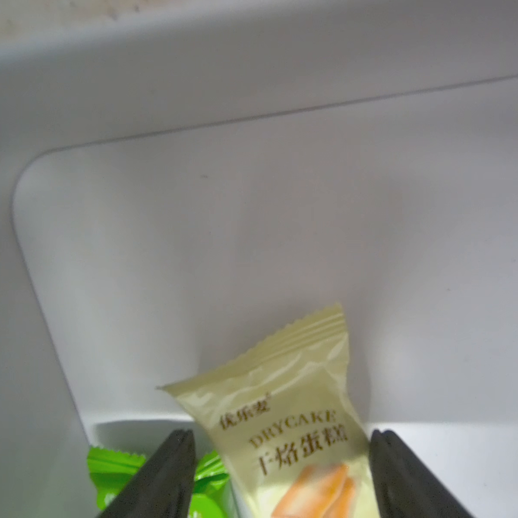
How far to the left or right of where the gripper is pointing is the green packet?
A. 5.5 cm to the right
B. 5.5 cm to the left
=> B
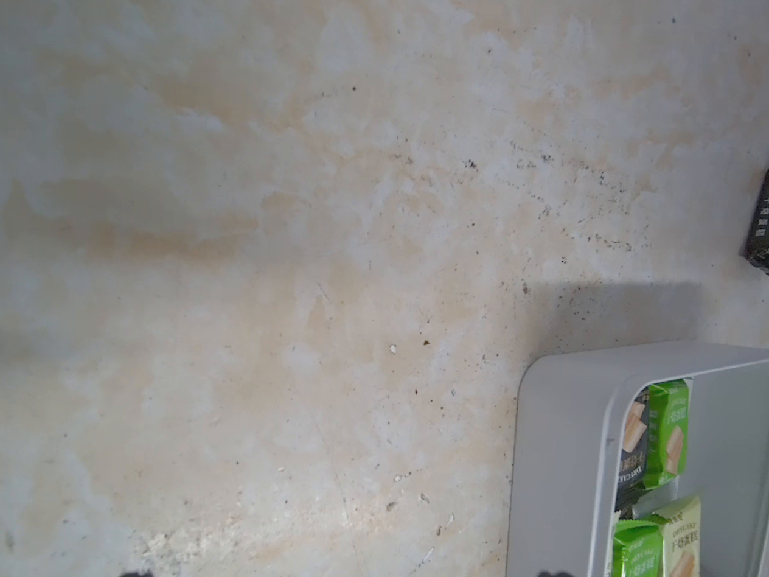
How far to the left or right of where the gripper is pointing is the green packet near (x=637, y=546)?
A. 19.6 cm to the left
B. 19.6 cm to the right
=> B
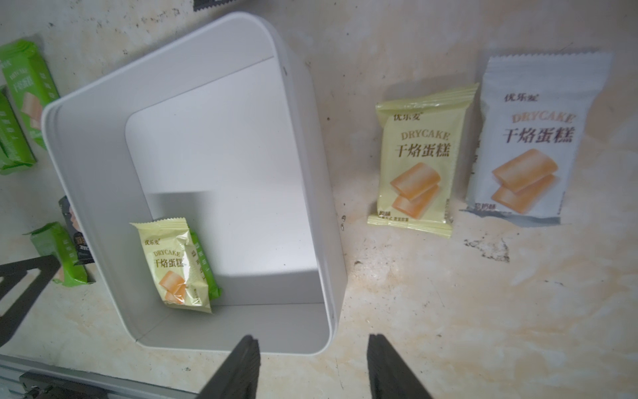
How far to the left or right of where the gripper is pointing is the white storage box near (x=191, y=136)?
A. 10.4 cm to the left
B. 10.4 cm to the right
=> A
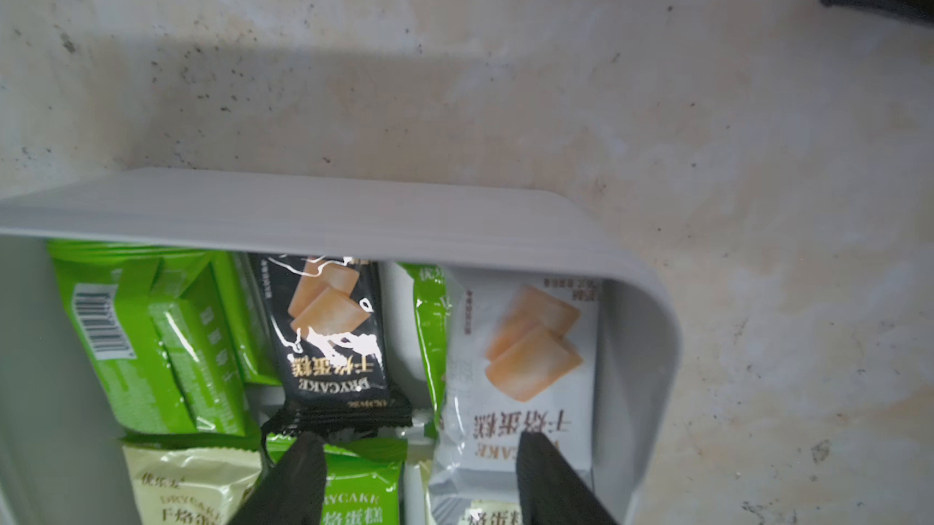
How far to the left or right of where the gripper is pointing is the pale yellow packet near (x=191, y=487)?
A. 8.7 cm to the left
B. 8.7 cm to the right
=> A
